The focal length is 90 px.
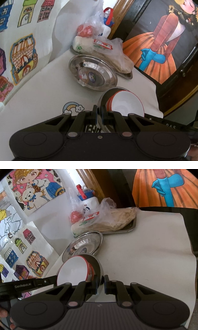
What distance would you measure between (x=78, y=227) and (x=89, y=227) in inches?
2.06

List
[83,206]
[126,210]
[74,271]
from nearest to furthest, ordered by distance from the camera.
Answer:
[74,271] → [126,210] → [83,206]

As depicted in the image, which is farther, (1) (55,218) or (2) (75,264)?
(1) (55,218)

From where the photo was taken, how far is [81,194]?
1.223ft

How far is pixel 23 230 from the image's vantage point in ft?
0.85

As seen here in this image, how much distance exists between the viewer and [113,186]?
1.682ft

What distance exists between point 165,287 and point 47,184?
1.935 ft

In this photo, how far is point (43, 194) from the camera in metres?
0.30

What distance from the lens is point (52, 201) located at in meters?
0.34

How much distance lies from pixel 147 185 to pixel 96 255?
59.3cm

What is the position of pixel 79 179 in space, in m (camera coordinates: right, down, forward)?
(-0.120, -0.435, 0.382)

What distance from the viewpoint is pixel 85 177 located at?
36.5cm

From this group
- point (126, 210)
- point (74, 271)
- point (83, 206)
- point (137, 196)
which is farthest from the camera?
point (137, 196)

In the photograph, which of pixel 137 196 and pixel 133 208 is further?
pixel 137 196

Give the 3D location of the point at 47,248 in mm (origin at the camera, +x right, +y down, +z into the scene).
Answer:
(-233, -27, 358)

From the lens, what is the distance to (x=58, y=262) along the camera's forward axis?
1.233 ft

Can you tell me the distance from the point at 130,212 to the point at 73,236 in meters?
0.29

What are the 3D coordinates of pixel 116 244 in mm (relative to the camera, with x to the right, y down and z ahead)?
(55, -34, 297)

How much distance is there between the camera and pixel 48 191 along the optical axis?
31.0 cm

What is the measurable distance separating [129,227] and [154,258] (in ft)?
0.52

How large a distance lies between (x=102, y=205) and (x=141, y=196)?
394 millimetres

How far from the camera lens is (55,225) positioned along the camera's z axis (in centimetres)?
38.6

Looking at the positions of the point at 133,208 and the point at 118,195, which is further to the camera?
the point at 118,195
